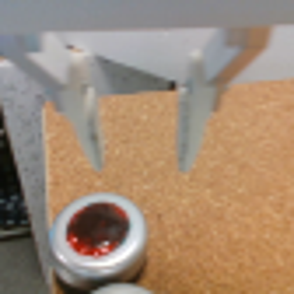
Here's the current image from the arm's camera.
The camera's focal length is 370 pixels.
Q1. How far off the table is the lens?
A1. 25.0 centimeters

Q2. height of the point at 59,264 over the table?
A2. 3.1 centimeters

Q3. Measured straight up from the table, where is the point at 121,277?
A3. 2.7 centimeters

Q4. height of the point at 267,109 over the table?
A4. 0.0 centimeters

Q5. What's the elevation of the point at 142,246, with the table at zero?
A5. 3.3 centimeters

